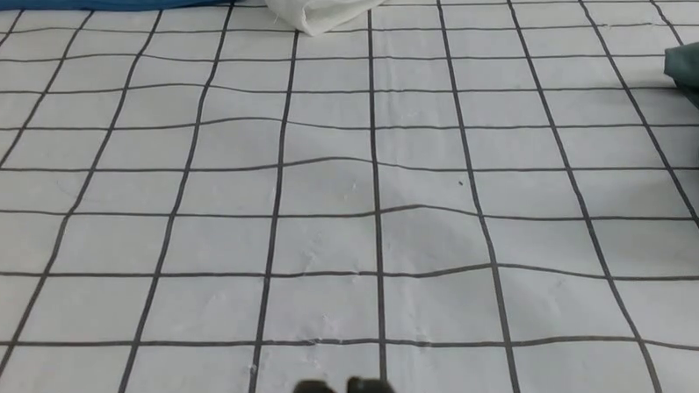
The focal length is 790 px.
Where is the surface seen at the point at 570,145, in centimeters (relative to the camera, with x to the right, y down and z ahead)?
(11.3, -2.6, 41.2)

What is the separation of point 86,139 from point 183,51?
10.6cm

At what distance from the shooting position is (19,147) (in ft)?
1.357

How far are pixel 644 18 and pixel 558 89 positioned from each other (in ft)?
0.358

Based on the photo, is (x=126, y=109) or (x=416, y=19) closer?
(x=126, y=109)

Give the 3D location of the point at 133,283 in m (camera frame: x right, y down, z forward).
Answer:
(-0.091, 0.037, 0.330)

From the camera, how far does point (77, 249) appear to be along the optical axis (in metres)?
0.348

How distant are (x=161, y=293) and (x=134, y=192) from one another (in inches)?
2.95

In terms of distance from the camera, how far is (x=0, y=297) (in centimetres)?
32.4

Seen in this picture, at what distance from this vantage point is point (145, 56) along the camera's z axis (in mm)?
492

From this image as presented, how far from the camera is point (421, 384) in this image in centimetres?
28.5

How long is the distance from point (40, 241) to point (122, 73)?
153 millimetres

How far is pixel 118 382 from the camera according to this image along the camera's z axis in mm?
288

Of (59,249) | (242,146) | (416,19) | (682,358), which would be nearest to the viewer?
(682,358)

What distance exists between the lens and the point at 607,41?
0.500m

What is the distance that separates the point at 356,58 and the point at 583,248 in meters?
0.207

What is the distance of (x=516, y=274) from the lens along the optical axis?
0.330 m

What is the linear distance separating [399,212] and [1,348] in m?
0.177

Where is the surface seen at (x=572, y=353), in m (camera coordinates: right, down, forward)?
(0.083, 0.059, 0.296)

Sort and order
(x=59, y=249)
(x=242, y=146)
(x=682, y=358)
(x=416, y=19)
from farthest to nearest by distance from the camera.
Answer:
(x=416, y=19), (x=242, y=146), (x=59, y=249), (x=682, y=358)

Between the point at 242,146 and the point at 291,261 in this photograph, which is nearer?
the point at 291,261

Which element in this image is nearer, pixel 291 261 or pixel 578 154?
pixel 291 261

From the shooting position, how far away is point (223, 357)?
11.69 inches
